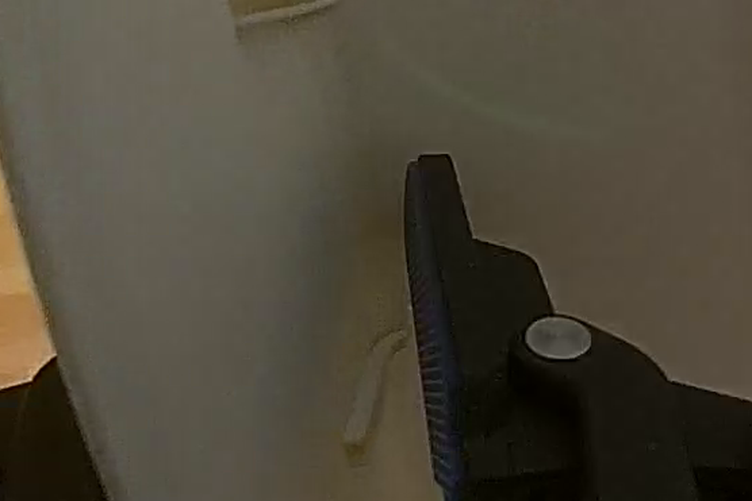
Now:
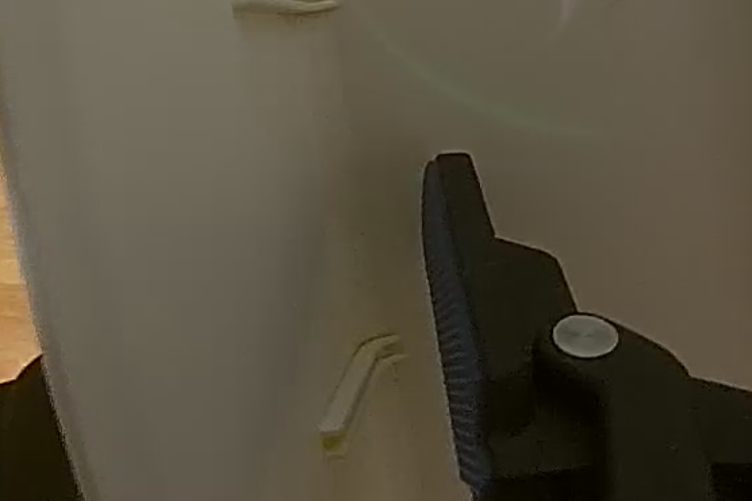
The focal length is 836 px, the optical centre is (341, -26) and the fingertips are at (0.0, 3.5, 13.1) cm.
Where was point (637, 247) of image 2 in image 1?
[647, 241]
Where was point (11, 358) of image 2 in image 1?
[25, 362]
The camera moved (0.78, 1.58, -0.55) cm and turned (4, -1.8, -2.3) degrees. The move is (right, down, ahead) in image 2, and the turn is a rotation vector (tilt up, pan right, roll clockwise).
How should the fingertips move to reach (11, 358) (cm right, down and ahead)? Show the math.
Same point in image 1: (25, 362)
Lens distortion: noticeable, but triangulation still works here
With the camera's turn undone = (25, 362) rotated by (-4, 1.8, 2.3) degrees = (27, 417)
Parallax in y = 417 - 358 = 59 px
Pixels from centre = 417 - (-26) = 443 px
Depth = (focal length * move down - pixels from centre * move ahead) / parallax = (836 * 1.58 - 443 * (-0.55)) / 59 = (1320.88 - (-243.65)) / 59 = 1564.53 / 59 = 26.5 cm
Right of the camera ≈ -12.0 cm
Down from the camera ≈ 14.1 cm
From the fingertips = (right, down, depth) - fingertips = (-12.0, 14.1, 26.5) - (0.0, 3.5, 13.1) = (-12.0, 10.6, 13.4) cm
Is that point where the fingertips would close? no
